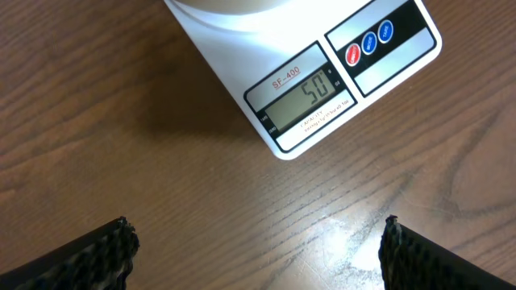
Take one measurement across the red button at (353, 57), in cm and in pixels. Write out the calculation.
Physical size ≈ 1.6 cm
Opposite edges: (353, 43), (353, 66)
Size in the image = 66 - 43 = 23 px
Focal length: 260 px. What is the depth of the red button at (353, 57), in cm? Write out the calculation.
Depth = focal length * physical size / size in the image = 260 * 1.6 / 23 = 18.1 cm
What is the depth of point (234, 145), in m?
0.215
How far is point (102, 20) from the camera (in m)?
0.213
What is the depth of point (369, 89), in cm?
19.5
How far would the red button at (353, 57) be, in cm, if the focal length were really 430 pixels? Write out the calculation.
Depth = focal length * physical size / size in the image = 430 * 1.6 / 23 = 29.9 cm
